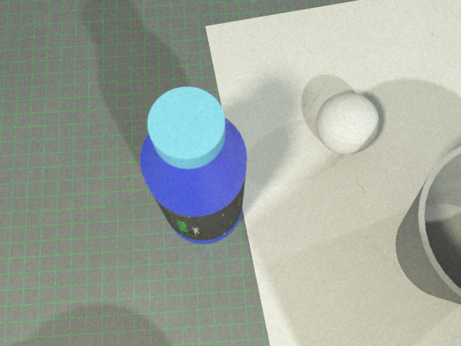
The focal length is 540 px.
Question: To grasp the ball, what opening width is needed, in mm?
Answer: 39 millimetres or so.

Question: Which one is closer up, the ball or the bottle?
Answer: The closer one is the bottle.

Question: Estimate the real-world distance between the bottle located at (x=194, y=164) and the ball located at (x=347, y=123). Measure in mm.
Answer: The distance is about 144 millimetres.

